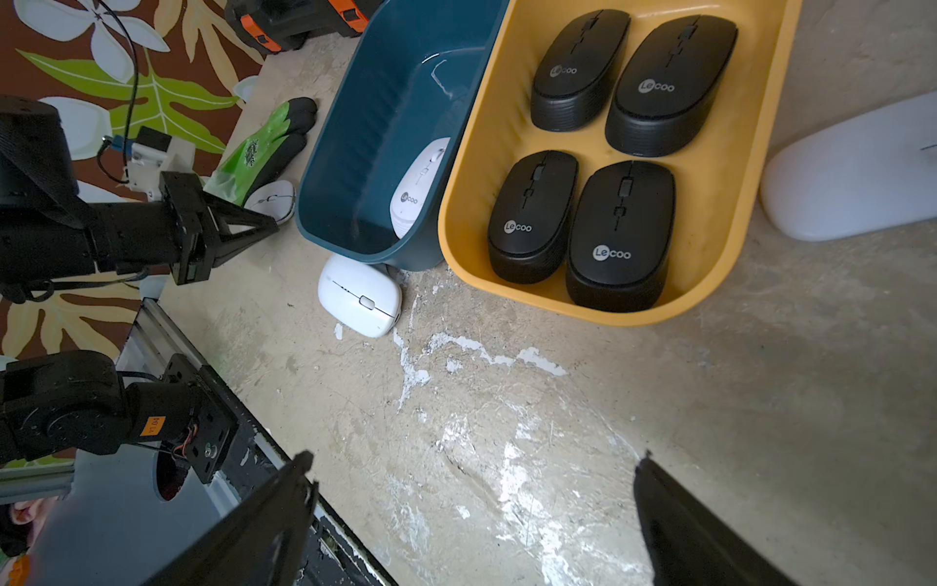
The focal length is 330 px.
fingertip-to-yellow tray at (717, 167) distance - 0.226 m
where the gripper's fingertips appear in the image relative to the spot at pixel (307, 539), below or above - above
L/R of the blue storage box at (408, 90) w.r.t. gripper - left
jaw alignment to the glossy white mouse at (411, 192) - left 0.049 m, then up 0.032 m
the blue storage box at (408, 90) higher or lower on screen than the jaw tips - higher
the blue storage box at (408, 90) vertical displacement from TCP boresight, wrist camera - up 0.111 m
